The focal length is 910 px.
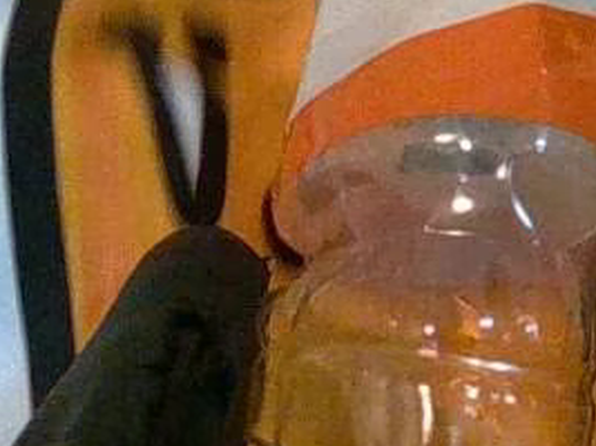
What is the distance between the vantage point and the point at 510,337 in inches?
3.56

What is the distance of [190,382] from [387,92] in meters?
0.037

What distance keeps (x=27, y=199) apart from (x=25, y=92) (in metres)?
0.015

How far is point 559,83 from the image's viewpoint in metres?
0.091

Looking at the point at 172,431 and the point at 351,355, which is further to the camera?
the point at 351,355

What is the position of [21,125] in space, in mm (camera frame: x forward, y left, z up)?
(129, 38, 14)

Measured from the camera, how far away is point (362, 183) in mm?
97

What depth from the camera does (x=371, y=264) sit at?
96 millimetres

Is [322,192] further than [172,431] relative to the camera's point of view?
Yes

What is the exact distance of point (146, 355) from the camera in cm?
7.8

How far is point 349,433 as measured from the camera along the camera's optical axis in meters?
0.089

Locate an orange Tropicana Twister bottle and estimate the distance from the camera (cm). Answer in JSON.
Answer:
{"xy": [478, 121], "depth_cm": 9.1}

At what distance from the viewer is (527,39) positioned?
0.092m

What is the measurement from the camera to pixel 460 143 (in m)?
0.092

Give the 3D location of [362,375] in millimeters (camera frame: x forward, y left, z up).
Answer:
(90, -7, -15)
